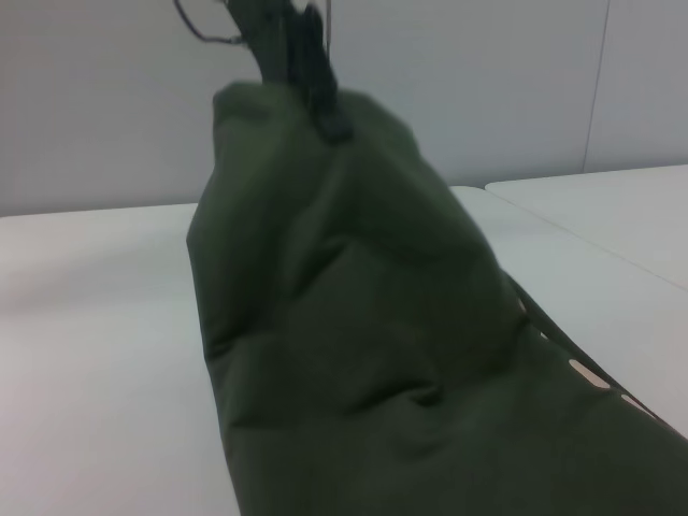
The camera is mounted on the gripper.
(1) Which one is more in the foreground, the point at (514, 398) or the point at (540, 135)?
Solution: the point at (514, 398)
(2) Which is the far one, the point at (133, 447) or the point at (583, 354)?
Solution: the point at (583, 354)
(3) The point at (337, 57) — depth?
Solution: 789 millimetres
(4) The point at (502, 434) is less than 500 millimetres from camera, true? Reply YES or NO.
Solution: YES
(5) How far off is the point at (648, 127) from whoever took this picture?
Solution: 981 millimetres
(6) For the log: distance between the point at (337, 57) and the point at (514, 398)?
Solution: 536 millimetres
